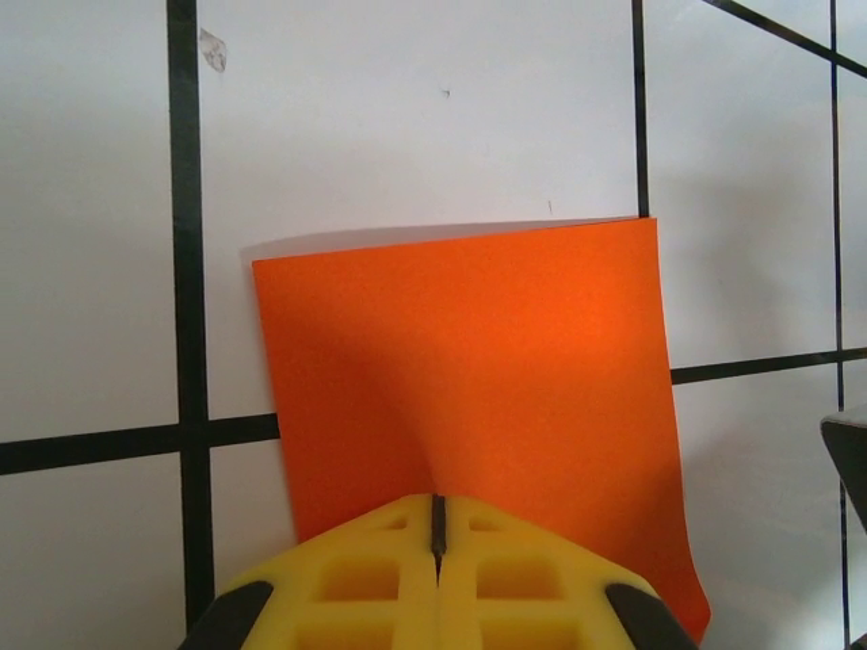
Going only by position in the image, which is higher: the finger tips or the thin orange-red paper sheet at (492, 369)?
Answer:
the thin orange-red paper sheet at (492, 369)
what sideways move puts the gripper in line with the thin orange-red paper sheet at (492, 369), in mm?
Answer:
10mm to the right
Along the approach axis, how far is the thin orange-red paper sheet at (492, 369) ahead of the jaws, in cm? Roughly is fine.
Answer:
2cm
